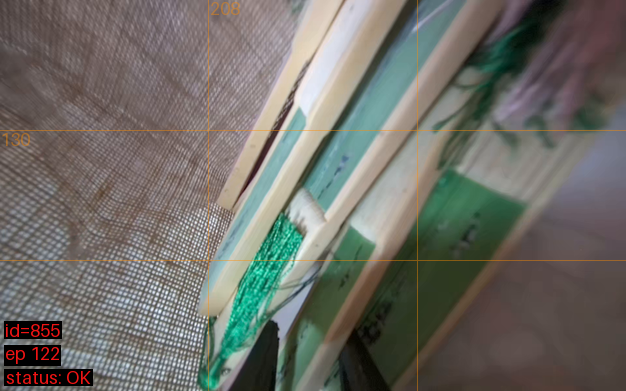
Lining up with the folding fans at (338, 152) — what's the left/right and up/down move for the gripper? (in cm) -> right: 1 cm, then up: 7 cm
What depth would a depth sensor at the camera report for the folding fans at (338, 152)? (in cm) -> 9 cm
